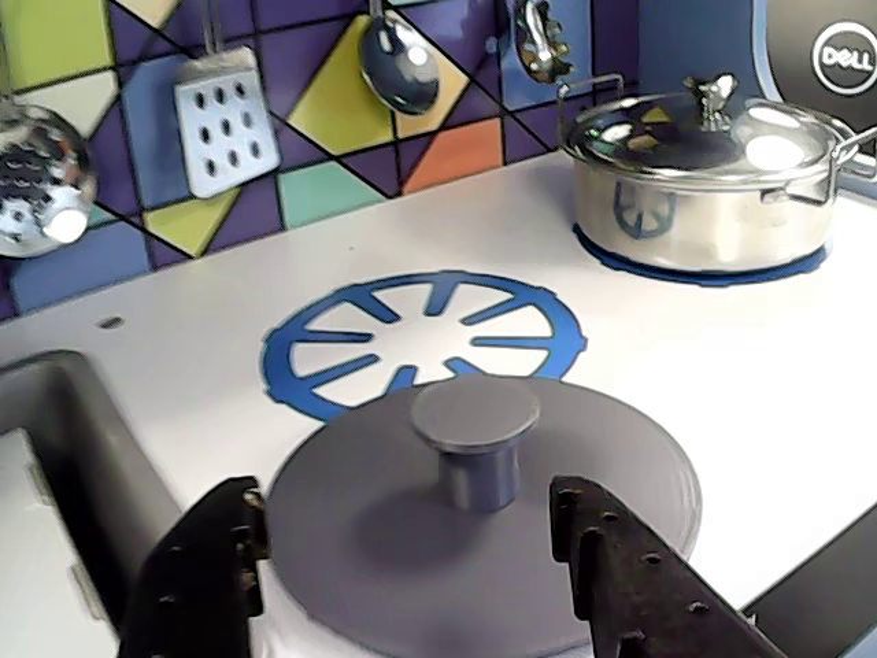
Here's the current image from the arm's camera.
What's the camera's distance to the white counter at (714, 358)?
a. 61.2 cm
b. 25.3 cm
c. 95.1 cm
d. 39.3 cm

b

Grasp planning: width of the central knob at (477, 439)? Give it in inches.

0.9 in

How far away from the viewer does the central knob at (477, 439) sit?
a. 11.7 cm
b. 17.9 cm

b

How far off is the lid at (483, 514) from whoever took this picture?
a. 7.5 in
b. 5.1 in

a

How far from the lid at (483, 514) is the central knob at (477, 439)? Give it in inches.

0.8 in

